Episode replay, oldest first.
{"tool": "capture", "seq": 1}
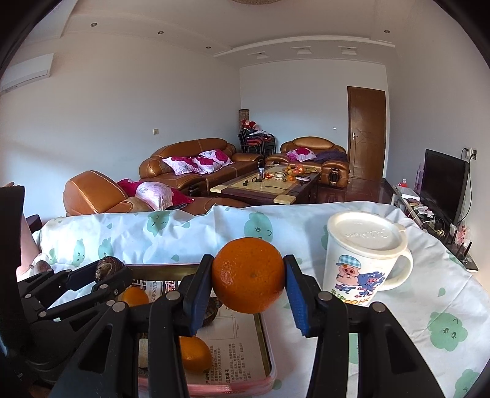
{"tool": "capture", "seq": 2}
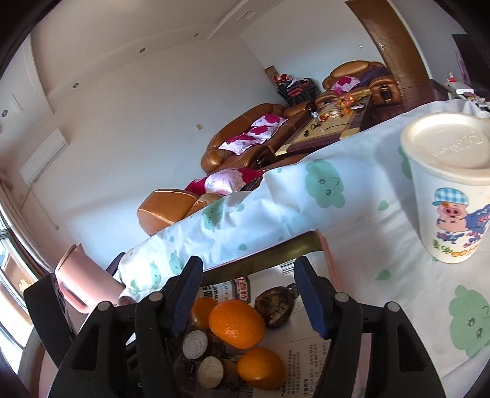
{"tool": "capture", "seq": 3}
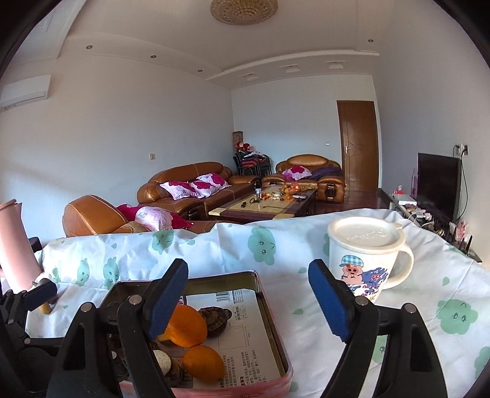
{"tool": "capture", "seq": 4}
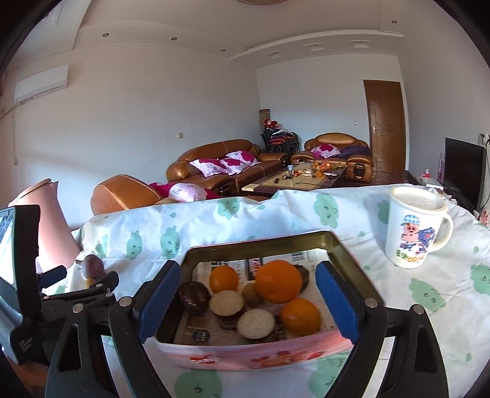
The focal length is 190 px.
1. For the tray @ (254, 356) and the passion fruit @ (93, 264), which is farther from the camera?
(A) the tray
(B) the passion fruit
(B)
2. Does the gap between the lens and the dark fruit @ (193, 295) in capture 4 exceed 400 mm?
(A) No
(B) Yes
(A)
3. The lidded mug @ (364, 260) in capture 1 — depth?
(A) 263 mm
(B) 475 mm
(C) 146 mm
(C)
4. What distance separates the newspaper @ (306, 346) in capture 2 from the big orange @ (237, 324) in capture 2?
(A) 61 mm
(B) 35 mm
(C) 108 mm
(A)
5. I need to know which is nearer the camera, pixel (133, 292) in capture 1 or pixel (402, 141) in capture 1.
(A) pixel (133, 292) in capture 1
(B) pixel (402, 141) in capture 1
(A)
